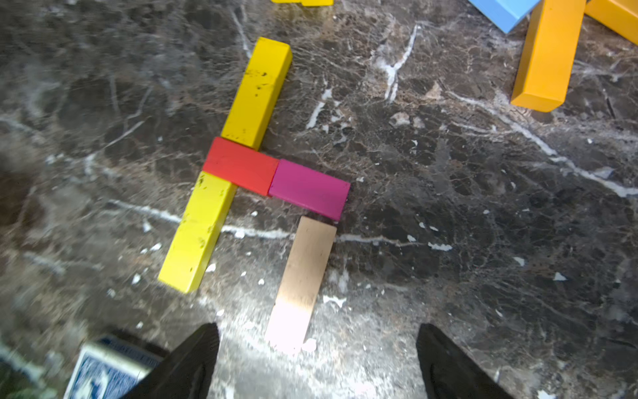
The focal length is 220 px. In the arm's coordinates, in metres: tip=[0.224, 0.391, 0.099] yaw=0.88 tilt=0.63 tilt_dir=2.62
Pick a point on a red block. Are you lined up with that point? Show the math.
Red block: at (240, 166)
Going straight down, the gripper lands at: (329, 290)
Error right in the image ≈ -0.073 m
Error up in the image ≈ 0.093 m
Image right, in the arm's axes = (cos(yaw), sin(yaw)) = (cos(0.88), sin(0.88)) = (0.637, 0.771)
Image up, in the arm's axes = (-sin(yaw), cos(yaw)) = (-0.771, 0.637)
Move = error right * image right + error up * image up = -0.073 * (0.637, 0.771) + 0.093 * (-0.771, 0.637) = (-0.118, 0.003) m
Goal = tip + move = (0.224, 0.391) + (-0.118, 0.003) = (0.106, 0.394) m
Length of the move = sqrt((-0.118)^2 + 0.003^2) = 0.118 m
Lined up (within 0.02 m)? 0.118 >= 0.02, so no
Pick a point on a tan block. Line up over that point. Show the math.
Tan block: at (305, 273)
Going straight down, the gripper lands at: (329, 290)
Error right in the image ≈ -0.017 m
Error up in the image ≈ 0.014 m
Image right, in the arm's axes = (cos(yaw), sin(yaw)) = (cos(0.88), sin(0.88)) = (0.637, 0.771)
Image up, in the arm's axes = (-sin(yaw), cos(yaw)) = (-0.771, 0.637)
Move = error right * image right + error up * image up = -0.017 * (0.637, 0.771) + 0.014 * (-0.771, 0.637) = (-0.022, -0.004) m
Goal = tip + move = (0.224, 0.391) + (-0.022, -0.004) = (0.202, 0.387) m
Length of the move = sqrt((-0.022)^2 + (-0.004)^2) = 0.022 m
Lined up before moving (within 0.02 m)? 0.022 >= 0.02, so no
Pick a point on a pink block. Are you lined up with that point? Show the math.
Pink block: at (308, 189)
Going straight down, the gripper lands at: (329, 290)
Error right in the image ≈ -0.016 m
Error up in the image ≈ 0.074 m
Image right, in the arm's axes = (cos(yaw), sin(yaw)) = (cos(0.88), sin(0.88)) = (0.637, 0.771)
Image up, in the arm's axes = (-sin(yaw), cos(yaw)) = (-0.771, 0.637)
Move = error right * image right + error up * image up = -0.016 * (0.637, 0.771) + 0.074 * (-0.771, 0.637) = (-0.067, 0.035) m
Goal = tip + move = (0.224, 0.391) + (-0.067, 0.035) = (0.157, 0.426) m
Length of the move = sqrt((-0.067)^2 + 0.035^2) = 0.076 m
Lined up (within 0.02 m)? 0.076 >= 0.02, so no
